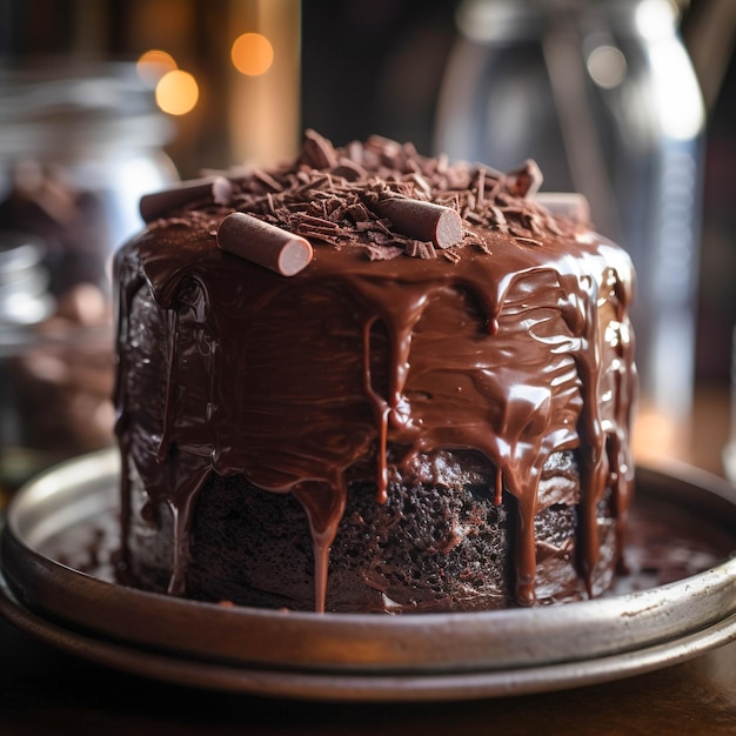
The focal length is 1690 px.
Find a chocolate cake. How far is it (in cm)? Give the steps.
Position in the image: (373, 389)
Edges: (119, 365), (627, 414)
Span in pixels = sqrt((627 - 119)^2 + (414 - 365)^2) = 510 px
True span: about 14.9 cm
Depth = focal length * true span / span in pixels = 1690 * 14.9 / 510 = 49.4 cm
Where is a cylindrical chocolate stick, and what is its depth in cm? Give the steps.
Position in the image: (263, 243)
Edges: (220, 227), (310, 260)
Span in pixels = sqrt((310 - 220)^2 + (260 - 227)^2) = 96 px
True span: about 2.7 cm
Depth = focal length * true span / span in pixels = 1690 * 2.7 / 96 = 47.5 cm
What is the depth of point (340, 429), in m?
0.479
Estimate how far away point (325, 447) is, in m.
0.479
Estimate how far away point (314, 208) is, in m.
0.498
